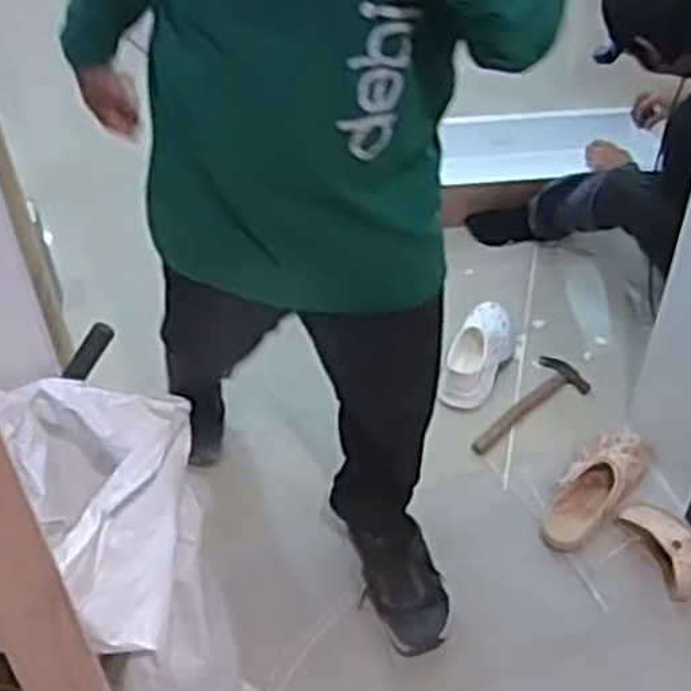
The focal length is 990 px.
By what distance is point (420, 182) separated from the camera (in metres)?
1.142

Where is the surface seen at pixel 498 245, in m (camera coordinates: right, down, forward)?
(0.339, -0.222, 2.180)

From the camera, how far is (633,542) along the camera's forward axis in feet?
5.326

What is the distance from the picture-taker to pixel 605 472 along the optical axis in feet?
5.436

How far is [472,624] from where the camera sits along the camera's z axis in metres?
1.498

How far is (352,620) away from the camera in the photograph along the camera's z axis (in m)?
1.584

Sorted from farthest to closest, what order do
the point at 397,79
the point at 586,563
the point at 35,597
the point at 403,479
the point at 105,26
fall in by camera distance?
the point at 586,563 > the point at 403,479 > the point at 105,26 > the point at 35,597 > the point at 397,79

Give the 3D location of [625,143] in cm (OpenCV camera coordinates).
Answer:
(62.2, -44.9, 216.2)

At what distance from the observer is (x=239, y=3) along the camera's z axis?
0.942m

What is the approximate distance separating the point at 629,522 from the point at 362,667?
1.627 feet

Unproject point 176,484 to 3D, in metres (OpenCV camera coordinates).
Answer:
(-0.203, 0.167, 1.208)

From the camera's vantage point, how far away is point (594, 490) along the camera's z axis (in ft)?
5.457

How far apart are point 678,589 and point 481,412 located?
0.467 m

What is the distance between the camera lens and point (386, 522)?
61.54 inches

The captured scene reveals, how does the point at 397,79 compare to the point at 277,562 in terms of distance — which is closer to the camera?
the point at 397,79

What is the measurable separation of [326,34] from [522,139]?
1.419 metres

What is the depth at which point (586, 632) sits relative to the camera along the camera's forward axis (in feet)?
5.037

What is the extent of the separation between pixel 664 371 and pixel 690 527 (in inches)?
10.42

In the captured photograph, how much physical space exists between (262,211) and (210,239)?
95 mm

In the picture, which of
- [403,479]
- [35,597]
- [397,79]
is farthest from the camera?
[403,479]

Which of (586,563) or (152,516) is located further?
(586,563)

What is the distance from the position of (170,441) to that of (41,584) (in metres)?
0.231

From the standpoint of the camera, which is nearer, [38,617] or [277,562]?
[38,617]
